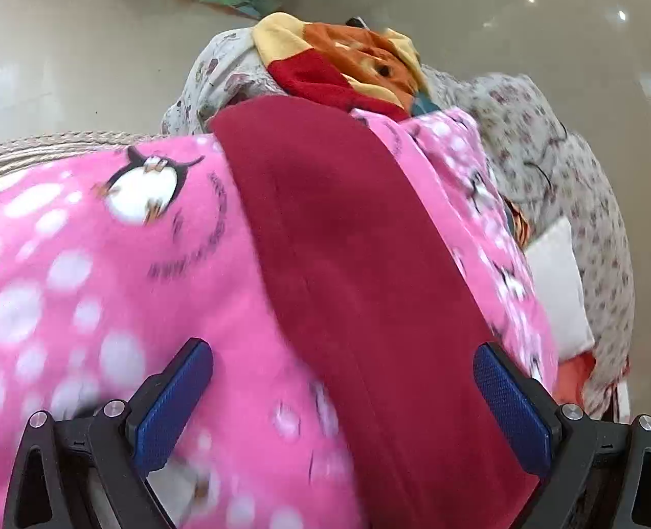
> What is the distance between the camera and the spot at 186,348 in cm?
9.1 cm
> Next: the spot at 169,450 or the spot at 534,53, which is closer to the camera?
the spot at 169,450
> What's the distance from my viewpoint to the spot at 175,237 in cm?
10.4 cm
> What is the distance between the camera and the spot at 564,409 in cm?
5.9 cm
